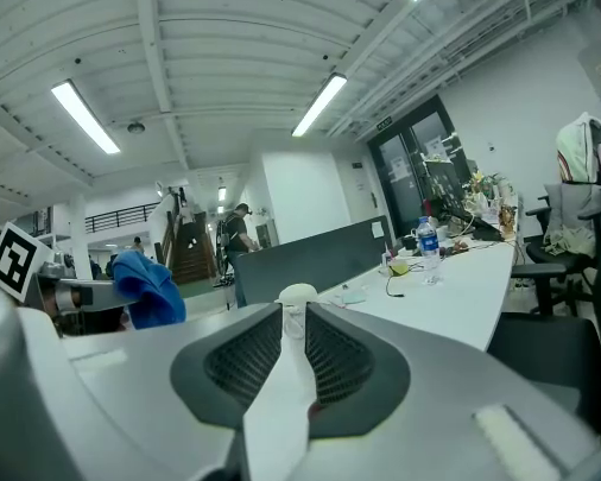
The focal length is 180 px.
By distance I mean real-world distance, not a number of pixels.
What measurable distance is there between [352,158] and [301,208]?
1.702m

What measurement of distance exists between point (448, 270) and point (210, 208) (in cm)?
535.2

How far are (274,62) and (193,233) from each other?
5206mm

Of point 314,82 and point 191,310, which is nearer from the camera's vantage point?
point 314,82

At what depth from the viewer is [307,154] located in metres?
3.000

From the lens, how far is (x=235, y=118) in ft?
7.218

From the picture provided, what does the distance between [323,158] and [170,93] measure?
2.640 m

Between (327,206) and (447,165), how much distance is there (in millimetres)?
2005

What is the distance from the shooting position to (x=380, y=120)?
2.671 m

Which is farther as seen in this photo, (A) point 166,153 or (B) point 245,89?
(A) point 166,153

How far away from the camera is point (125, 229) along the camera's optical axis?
405.0cm

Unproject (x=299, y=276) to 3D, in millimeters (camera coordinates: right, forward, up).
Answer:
(-2, 716, -142)

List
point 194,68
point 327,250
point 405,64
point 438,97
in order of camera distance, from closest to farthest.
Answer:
point 327,250 → point 194,68 → point 405,64 → point 438,97

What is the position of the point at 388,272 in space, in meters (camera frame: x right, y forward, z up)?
(0.397, 0.775, -0.150)

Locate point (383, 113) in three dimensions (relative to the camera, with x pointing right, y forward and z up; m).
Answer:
(1.654, 2.830, 2.428)

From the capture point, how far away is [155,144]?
6.967ft

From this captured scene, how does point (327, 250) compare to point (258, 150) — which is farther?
point (258, 150)

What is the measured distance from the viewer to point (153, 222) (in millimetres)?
4370

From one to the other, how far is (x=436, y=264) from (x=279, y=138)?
3.045 meters

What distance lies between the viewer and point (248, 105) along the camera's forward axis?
201.7cm

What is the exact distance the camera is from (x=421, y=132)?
106.14 inches

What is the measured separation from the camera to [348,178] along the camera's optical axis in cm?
336.5

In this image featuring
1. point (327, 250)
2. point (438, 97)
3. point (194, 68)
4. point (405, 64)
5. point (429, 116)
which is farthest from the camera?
point (429, 116)
